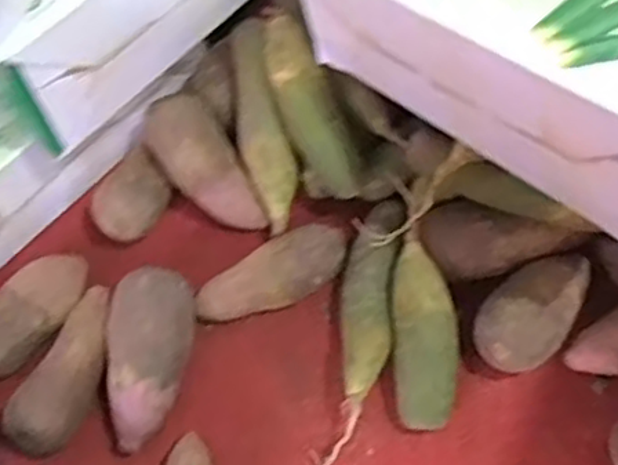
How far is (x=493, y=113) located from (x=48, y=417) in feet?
1.506

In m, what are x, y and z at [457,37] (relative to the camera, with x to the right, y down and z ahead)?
(0.104, -0.136, 0.563)

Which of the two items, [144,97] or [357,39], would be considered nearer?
[357,39]

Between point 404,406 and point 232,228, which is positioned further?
point 232,228

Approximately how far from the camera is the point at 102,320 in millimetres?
770

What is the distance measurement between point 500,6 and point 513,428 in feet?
1.292

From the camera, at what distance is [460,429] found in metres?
0.751

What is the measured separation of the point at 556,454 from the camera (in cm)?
73.5

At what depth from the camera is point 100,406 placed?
746 millimetres

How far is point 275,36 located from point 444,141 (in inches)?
7.79

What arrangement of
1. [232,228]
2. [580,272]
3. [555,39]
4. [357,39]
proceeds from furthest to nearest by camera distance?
[232,228] → [580,272] → [357,39] → [555,39]

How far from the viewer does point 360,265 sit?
2.515ft

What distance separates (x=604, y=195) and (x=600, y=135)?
62 millimetres

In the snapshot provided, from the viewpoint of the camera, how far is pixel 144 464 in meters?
0.738

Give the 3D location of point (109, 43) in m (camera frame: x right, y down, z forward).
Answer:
(-0.170, -0.161, 0.678)

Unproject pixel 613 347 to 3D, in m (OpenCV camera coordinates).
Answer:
(0.279, 0.105, 0.735)

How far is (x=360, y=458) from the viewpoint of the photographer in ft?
2.450

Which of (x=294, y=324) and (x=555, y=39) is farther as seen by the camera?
(x=294, y=324)

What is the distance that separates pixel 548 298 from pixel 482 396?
0.118 m

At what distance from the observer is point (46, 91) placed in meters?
0.656

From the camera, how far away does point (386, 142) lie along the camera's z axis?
80.3 centimetres

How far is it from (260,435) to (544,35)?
441 millimetres

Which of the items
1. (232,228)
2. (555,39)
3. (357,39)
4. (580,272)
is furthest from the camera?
(232,228)
